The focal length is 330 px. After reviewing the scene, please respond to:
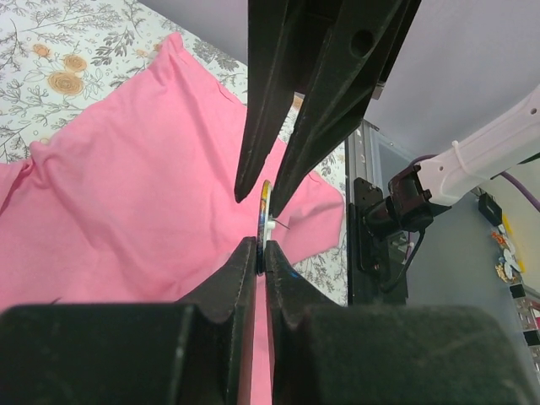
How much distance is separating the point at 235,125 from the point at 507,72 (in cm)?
54.6

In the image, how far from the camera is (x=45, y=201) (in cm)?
34.3

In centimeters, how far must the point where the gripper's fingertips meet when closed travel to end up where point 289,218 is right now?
35.6

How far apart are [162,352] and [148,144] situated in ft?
1.451

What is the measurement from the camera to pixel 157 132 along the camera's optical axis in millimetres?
456

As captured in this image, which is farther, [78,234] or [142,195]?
[142,195]

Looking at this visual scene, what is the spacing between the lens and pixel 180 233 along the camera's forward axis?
40.7 cm

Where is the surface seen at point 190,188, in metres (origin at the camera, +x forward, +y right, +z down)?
(0.443, -0.098, -0.023)

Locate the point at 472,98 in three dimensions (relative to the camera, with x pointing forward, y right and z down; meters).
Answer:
(0.694, 0.443, -0.228)

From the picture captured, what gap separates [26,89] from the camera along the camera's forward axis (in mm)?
390

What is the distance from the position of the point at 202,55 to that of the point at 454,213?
67.9cm

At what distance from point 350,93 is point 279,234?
33.9cm

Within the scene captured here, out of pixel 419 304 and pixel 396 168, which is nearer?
pixel 419 304

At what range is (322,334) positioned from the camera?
0.141 ft

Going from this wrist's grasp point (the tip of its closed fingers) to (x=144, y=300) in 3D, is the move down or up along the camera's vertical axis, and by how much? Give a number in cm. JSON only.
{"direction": "down", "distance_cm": 8.2}

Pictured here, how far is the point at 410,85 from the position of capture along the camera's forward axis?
69.1 centimetres

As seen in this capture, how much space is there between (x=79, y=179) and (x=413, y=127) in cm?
71.1

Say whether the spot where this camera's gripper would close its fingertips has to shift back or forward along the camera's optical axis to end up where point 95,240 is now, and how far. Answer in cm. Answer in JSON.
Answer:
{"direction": "forward", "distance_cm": 20.0}

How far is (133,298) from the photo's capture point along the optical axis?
1.127 ft

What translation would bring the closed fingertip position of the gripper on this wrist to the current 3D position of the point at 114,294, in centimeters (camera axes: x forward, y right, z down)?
(18.7, -15.1, 7.2)

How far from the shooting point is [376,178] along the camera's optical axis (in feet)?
2.282

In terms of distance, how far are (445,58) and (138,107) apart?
22.67 inches

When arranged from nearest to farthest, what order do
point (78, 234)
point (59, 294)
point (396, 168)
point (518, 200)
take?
point (59, 294), point (78, 234), point (396, 168), point (518, 200)

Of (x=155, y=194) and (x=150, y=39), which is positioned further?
(x=150, y=39)

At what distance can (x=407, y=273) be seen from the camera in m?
0.602

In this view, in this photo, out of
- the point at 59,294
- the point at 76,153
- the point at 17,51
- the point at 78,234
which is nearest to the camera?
the point at 59,294

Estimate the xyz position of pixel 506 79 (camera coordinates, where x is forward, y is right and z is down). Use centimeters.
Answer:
(65.1, 48.4, -25.1)
